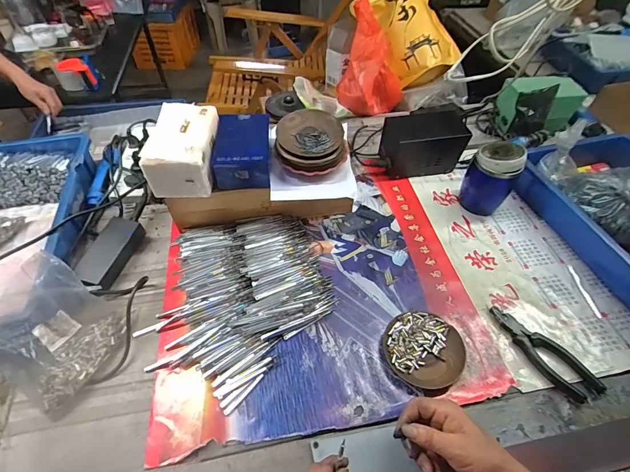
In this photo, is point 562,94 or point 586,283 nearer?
point 586,283

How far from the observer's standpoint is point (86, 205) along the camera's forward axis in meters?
0.668

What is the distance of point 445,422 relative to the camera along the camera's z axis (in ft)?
1.302

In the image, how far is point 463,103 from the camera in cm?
94.0

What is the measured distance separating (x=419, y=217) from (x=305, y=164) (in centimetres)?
26.2

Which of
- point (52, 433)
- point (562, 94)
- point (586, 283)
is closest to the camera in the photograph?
point (52, 433)

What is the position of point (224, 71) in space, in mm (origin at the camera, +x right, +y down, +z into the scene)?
(-400, -725, 1524)

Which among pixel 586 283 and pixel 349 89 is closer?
pixel 586 283

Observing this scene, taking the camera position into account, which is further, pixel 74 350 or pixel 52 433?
pixel 74 350

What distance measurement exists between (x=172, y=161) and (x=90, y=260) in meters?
0.227

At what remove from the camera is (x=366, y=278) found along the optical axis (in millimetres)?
602

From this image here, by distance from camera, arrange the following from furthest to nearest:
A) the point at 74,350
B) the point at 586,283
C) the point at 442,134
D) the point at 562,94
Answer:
the point at 562,94 > the point at 442,134 > the point at 586,283 > the point at 74,350

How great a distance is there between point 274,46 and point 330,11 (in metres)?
0.738

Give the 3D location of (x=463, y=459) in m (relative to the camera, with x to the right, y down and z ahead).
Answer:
(0.158, 0.238, 0.369)

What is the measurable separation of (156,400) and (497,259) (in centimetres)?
60.2

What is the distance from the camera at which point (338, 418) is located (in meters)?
0.458

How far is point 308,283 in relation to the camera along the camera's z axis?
1.891 feet

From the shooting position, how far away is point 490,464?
369mm

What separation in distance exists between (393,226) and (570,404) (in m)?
0.379

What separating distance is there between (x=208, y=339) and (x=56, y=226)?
12.36 inches

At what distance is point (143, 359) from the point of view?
1.686ft

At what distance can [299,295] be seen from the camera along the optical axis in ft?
1.827

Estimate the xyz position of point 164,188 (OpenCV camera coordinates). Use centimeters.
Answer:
(-24.3, -7.7, 55.9)
